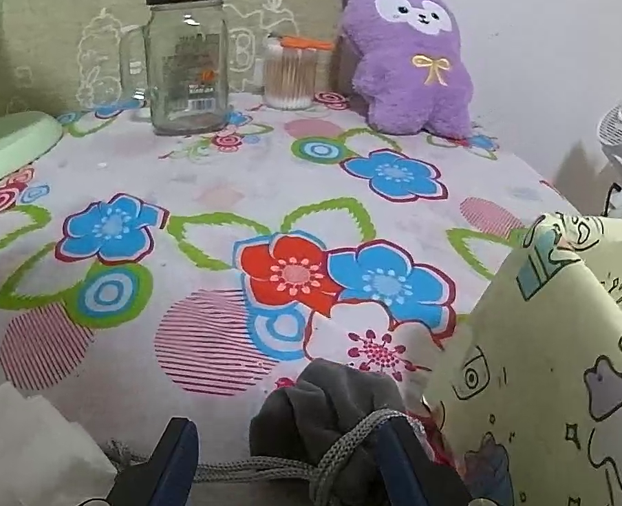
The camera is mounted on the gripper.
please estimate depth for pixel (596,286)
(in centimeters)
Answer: around 7.9cm
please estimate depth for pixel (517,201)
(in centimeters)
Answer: around 33.1cm
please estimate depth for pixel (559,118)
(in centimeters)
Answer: around 61.5cm
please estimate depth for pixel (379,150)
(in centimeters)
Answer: around 37.4cm
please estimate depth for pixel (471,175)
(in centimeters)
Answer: around 35.6cm
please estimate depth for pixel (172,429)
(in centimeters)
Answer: around 9.9cm
